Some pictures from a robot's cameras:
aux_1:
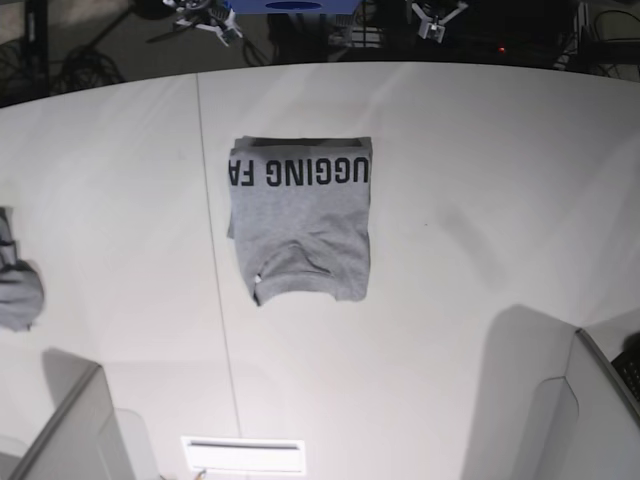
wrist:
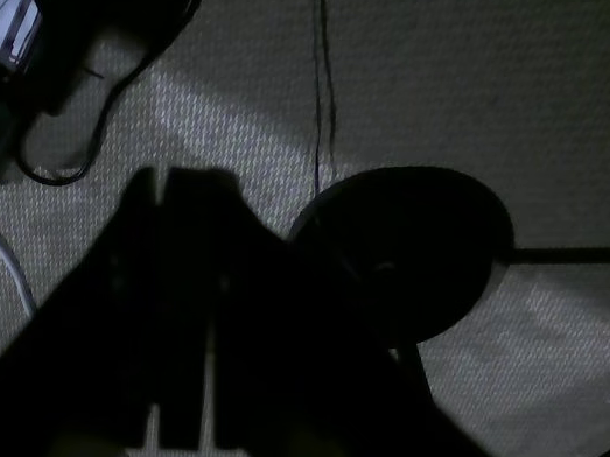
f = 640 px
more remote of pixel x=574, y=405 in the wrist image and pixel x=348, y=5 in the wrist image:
pixel x=574, y=405 in the wrist image
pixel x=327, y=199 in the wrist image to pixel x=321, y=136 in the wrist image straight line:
6.6 cm
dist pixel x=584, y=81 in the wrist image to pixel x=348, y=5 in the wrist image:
22.3 cm
